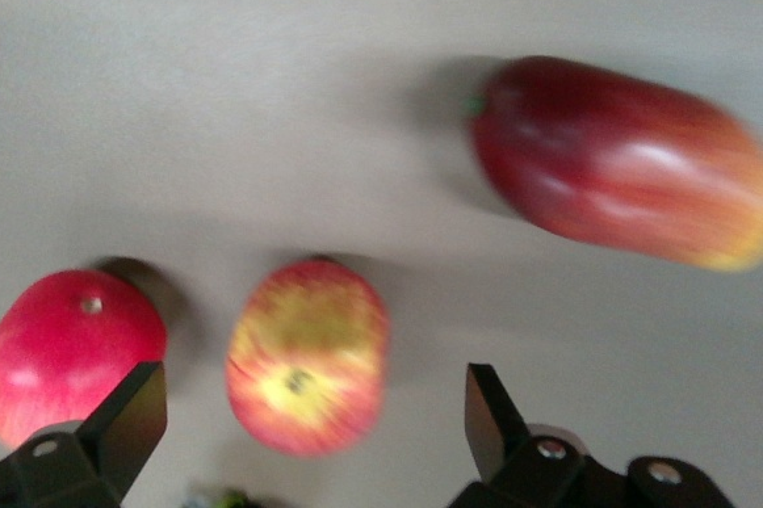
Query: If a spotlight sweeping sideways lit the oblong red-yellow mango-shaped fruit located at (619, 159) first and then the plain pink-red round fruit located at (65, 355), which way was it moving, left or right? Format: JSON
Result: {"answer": "left"}
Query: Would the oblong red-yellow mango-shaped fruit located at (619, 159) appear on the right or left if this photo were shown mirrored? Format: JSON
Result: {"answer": "left"}
